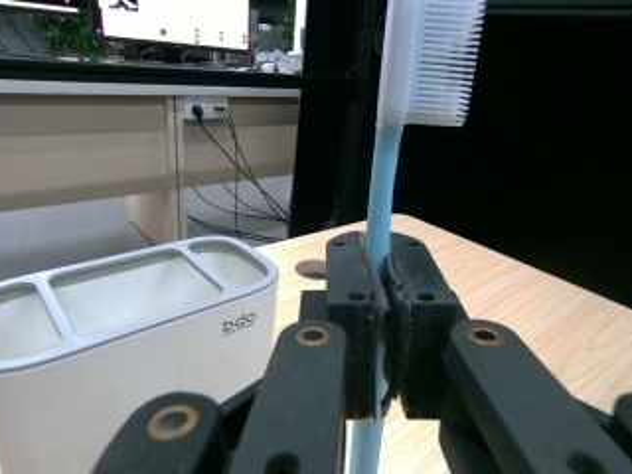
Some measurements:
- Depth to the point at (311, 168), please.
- 154.2 centimetres
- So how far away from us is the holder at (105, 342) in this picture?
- 18.9 centimetres
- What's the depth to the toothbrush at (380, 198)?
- 9.4 centimetres
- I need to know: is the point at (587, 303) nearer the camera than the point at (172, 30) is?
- yes
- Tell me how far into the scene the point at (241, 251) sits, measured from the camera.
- 28.0 centimetres
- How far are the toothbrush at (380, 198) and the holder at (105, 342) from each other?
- 15.2 centimetres
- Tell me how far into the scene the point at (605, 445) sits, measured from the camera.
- 4.8 centimetres
